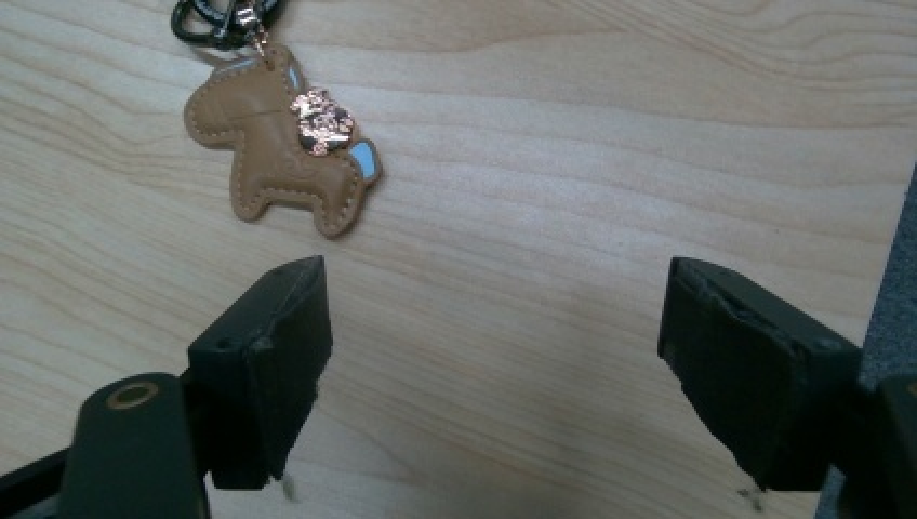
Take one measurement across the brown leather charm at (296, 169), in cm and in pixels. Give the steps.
True span ≈ 5.7 cm
Opposite edges: (218, 67), (343, 230)
Span in pixels = √((343 - 218)² + (230 - 67)²) = 205 px
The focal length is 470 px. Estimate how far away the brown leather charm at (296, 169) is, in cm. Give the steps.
Depth = focal length × true span / span in pixels = 470 × 5.7 / 205 = 13.1 cm
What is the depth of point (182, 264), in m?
0.13
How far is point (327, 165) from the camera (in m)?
0.12
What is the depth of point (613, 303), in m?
0.13
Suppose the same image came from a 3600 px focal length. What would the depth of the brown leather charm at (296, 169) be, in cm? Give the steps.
Depth = focal length × true span / span in pixels = 3600 × 5.7 / 205 = 100.1 cm
